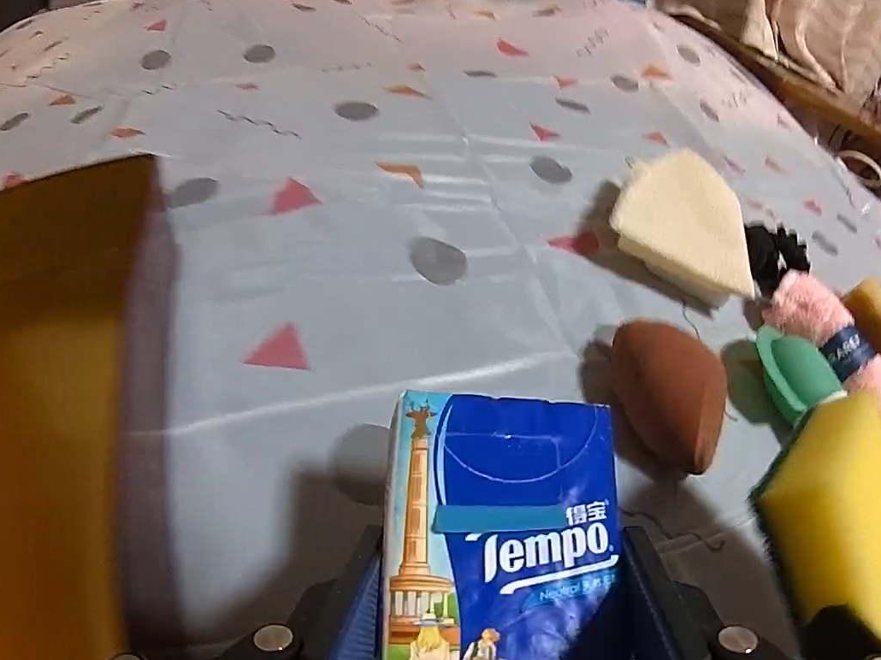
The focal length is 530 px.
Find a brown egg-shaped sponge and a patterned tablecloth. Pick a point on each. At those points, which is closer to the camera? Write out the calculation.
Brown egg-shaped sponge: pixel (674, 395), depth: about 20.5 cm
Patterned tablecloth: pixel (344, 209), depth: about 25.1 cm
Depths: 20.5 < 25.1
Closer to the camera: brown egg-shaped sponge
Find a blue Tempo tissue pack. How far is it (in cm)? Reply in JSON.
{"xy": [503, 554], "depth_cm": 10.3}
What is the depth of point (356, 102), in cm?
32.9
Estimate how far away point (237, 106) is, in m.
0.299
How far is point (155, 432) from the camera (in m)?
0.154
